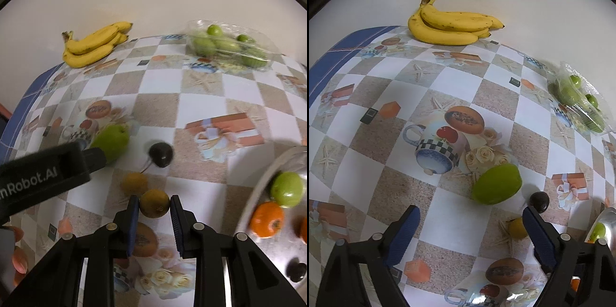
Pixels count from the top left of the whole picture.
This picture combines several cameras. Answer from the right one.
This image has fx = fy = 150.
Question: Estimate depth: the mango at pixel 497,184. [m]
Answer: Approximately 0.130 m.

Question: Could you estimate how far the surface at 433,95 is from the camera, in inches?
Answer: Approximately 7.5 in.

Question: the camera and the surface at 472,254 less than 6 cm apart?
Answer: Nope.

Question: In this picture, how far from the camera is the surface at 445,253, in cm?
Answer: Approximately 12.6 cm.

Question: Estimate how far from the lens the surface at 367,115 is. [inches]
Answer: Approximately 6.5 in.

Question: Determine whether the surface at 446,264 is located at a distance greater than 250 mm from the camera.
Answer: Nope.

